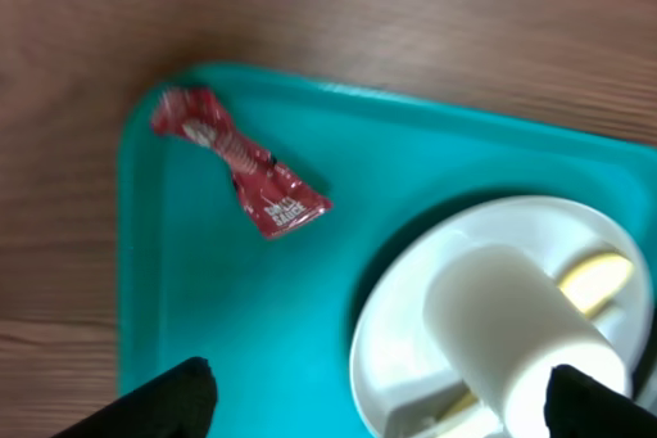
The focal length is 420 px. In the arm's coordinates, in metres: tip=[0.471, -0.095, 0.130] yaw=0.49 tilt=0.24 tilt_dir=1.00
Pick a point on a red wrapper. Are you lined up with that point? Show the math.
Red wrapper: pixel (281, 203)
Where the gripper would land: (327, 215)
Offset right in the image ≈ -0.022 m
Offset up in the image ≈ 0.012 m
Image right, in the arm's axes = (cos(yaw), sin(yaw)) = (cos(0.49), sin(0.49)) = (0.882, 0.471)
Image up, in the arm's axes = (-sin(yaw), cos(yaw)) = (-0.471, 0.882)
Move = offset right × image right + offset up × image up = -0.022 × (0.882, 0.471) + 0.012 × (-0.471, 0.882) = (-0.025, 0.000) m
Goal = tip + move = (0.471, -0.095) + (-0.025, 0.000) = (0.446, -0.095) m
Distance to move = √((-0.025)² + 0.000²) = 0.025 m
Lined up (within 0.02 m)? 0.025 ≥ 0.02, so no
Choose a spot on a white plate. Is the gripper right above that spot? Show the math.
White plate: pixel (552, 226)
Where the gripper would land: (327, 215)
Offset right in the image ≈ 0.125 m
Offset up in the image ≈ -0.010 m
Image right, in the arm's axes = (cos(yaw), sin(yaw)) = (cos(0.49), sin(0.49)) = (0.882, 0.471)
Image up, in the arm's axes = (-sin(yaw), cos(yaw)) = (-0.471, 0.882)
Move = offset right × image right + offset up × image up = 0.125 × (0.882, 0.471) + (-0.010) × (-0.471, 0.882) = (0.115, 0.050) m
Goal = tip + move = (0.471, -0.095) + (0.115, 0.050) = (0.586, -0.045) m
Distance to move = √(0.115² + 0.050²) = 0.125 m
Lined up (within 0.02 m)? 0.125 ≥ 0.02, so no
